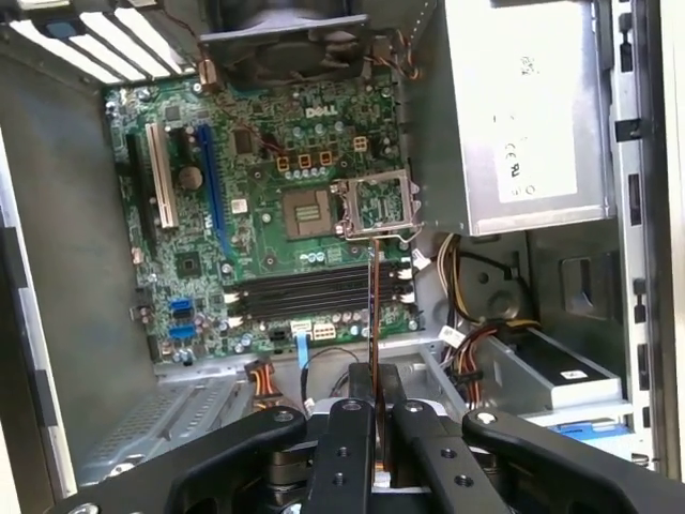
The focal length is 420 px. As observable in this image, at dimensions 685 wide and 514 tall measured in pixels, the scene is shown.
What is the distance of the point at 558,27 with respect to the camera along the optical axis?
0.219 metres

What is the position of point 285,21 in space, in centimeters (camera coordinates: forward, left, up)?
(21.9, 3.0, 12.5)

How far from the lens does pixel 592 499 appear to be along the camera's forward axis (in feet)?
0.269

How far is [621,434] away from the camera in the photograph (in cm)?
23.4

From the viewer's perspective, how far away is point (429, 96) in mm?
277

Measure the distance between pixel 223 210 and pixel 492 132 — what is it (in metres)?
0.234

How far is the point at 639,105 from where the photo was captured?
0.703 ft

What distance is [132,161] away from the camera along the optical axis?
1.170 feet

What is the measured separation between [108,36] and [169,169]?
0.362 ft

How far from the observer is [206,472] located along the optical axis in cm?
8.7

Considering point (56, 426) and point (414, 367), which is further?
point (414, 367)

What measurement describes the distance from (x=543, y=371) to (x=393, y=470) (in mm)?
191

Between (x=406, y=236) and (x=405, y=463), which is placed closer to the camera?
(x=405, y=463)

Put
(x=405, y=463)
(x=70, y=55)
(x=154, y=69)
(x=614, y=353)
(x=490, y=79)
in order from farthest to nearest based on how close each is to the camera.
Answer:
1. (x=154, y=69)
2. (x=70, y=55)
3. (x=614, y=353)
4. (x=490, y=79)
5. (x=405, y=463)

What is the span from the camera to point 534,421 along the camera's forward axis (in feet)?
0.767

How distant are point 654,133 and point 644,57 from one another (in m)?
0.038

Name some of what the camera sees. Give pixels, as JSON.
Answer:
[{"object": "ram", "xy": [373, 304]}]

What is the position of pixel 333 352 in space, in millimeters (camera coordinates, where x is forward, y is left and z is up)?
(399, 9, -86)
